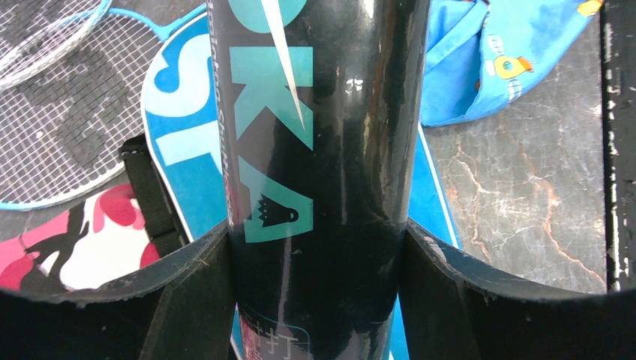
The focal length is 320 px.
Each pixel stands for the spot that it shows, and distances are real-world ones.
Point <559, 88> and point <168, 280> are 383mm apart.
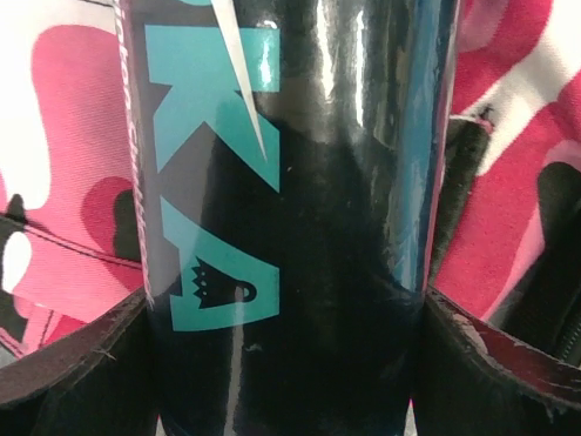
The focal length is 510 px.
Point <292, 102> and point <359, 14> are 16mm apart.
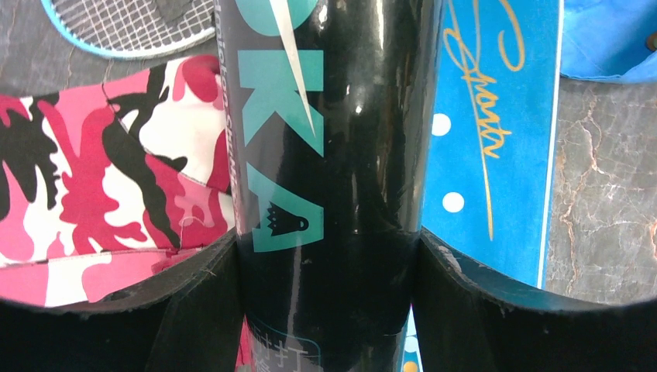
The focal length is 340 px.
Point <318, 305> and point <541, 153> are 224mm apart.
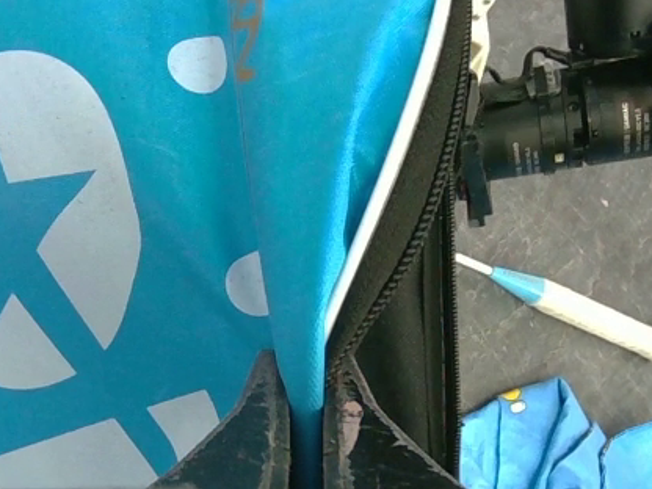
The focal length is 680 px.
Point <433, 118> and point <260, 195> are 36mm apart.
